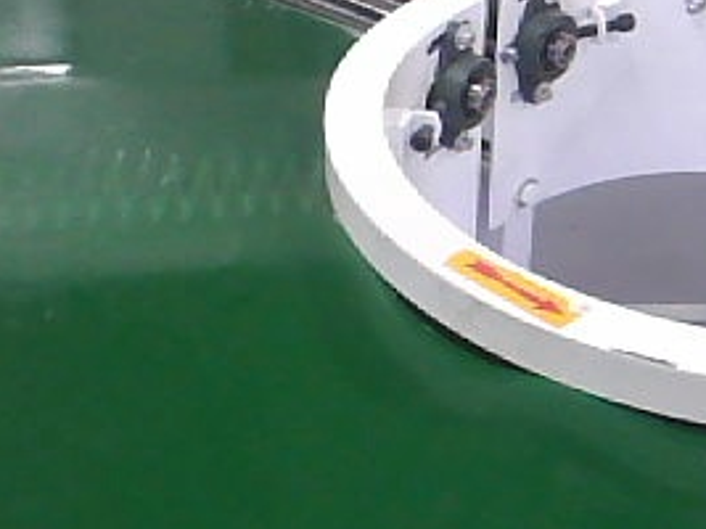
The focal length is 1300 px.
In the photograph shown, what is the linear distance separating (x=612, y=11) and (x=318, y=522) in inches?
25.25

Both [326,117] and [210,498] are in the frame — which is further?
[326,117]

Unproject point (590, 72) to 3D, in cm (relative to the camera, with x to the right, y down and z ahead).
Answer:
(20.1, -16.2, 112.6)

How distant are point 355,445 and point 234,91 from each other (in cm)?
39.5

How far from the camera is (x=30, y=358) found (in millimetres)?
711

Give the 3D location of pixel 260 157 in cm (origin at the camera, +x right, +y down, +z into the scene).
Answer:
(-6.3, -7.2, 88.7)

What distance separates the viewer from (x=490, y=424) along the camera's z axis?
2.172ft

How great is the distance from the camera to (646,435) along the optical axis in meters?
0.653

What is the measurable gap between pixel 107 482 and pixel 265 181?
0.942 ft

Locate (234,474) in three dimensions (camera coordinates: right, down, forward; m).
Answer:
(-0.059, 0.103, 0.634)

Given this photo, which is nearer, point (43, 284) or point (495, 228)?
point (43, 284)

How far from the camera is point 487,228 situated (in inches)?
45.14

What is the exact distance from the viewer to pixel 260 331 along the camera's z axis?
0.729 meters

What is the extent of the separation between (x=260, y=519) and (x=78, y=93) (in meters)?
0.461

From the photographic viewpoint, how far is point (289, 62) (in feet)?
3.312

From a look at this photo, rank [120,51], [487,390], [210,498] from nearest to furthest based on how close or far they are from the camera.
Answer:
[210,498]
[487,390]
[120,51]

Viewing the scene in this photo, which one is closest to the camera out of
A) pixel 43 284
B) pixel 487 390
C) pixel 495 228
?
pixel 487 390

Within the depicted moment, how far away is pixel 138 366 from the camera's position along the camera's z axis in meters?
0.704

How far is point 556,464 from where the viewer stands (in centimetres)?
63.7

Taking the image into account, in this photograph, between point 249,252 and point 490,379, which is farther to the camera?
point 249,252

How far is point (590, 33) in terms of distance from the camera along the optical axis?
1101 mm

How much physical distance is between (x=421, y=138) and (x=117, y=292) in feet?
0.968

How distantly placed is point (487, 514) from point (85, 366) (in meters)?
0.237
